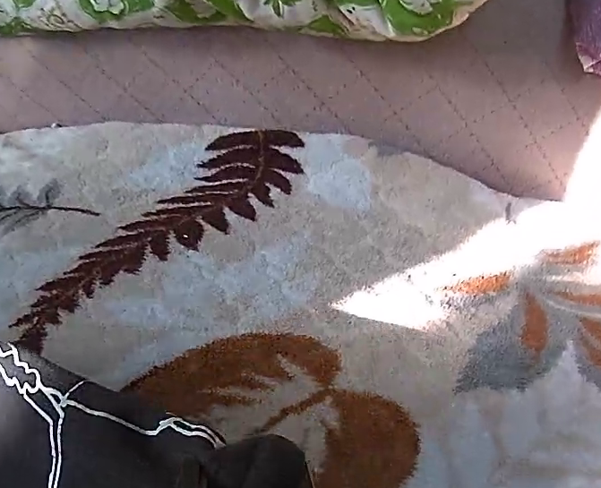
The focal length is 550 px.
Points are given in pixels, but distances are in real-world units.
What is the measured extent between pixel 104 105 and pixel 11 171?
0.279ft

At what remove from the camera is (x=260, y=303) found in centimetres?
27.7

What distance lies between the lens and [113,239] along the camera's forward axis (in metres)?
0.307

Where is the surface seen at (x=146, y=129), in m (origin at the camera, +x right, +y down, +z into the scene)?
(-0.106, -0.083, 0.373)

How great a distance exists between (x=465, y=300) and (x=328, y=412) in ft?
0.336

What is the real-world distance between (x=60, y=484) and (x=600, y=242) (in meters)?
0.341

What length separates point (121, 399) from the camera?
146 mm

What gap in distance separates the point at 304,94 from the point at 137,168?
121 millimetres

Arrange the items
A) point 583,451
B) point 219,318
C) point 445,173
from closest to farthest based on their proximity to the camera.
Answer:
point 583,451 < point 219,318 < point 445,173

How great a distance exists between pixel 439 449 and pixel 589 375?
97 millimetres

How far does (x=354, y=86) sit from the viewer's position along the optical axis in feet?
1.144

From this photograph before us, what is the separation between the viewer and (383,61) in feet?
1.094

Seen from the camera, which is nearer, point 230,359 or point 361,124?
point 230,359

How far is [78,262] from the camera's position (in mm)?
292

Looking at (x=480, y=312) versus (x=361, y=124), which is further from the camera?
(x=361, y=124)

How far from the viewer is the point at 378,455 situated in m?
0.218

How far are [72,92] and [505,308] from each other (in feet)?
1.102

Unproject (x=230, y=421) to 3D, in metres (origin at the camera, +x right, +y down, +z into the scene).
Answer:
(-0.030, 0.076, 0.227)

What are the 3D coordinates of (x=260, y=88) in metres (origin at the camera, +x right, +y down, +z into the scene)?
(-0.025, -0.106, 0.361)

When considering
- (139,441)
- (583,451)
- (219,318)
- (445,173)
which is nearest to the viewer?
(139,441)

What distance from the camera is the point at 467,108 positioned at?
0.341m

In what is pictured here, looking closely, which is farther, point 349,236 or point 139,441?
point 349,236

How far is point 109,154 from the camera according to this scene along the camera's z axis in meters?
0.366
